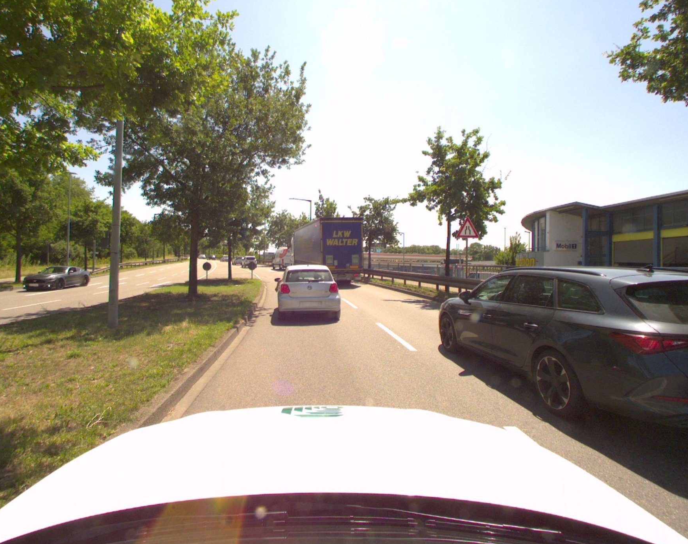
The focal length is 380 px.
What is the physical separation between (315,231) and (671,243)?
2473 cm

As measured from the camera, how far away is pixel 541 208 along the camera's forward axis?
95.7ft

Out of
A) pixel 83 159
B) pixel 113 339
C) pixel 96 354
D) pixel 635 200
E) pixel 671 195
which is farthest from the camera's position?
pixel 635 200

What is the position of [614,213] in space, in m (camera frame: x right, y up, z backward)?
(17.20, 3.74, -26.32)

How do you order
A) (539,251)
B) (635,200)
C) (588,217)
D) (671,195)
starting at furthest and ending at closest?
(539,251), (588,217), (635,200), (671,195)

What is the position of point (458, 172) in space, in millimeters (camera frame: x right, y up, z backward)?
(4346, 3830, -15188)

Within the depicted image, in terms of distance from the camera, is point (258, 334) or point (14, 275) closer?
point (258, 334)

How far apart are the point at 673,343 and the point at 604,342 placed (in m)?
0.43

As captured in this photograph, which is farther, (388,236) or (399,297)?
(388,236)

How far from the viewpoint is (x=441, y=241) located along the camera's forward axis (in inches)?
553

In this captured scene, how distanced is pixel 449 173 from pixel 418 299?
16.6 feet

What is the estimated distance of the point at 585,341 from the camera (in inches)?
142

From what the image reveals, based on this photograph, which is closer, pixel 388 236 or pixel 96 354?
pixel 96 354

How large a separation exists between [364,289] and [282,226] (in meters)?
44.1

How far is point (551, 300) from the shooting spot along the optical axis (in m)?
4.22

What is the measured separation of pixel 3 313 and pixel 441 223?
677 inches

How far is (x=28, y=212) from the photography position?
22.1 metres

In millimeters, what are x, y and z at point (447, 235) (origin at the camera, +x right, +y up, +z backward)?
(4214, 1513, -16383)

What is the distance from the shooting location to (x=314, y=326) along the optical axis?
9.08 meters

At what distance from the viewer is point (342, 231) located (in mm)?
22249

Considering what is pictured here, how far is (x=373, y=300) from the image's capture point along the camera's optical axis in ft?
48.0

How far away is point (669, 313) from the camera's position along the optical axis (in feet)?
12.3

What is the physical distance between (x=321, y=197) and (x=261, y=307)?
28452 millimetres
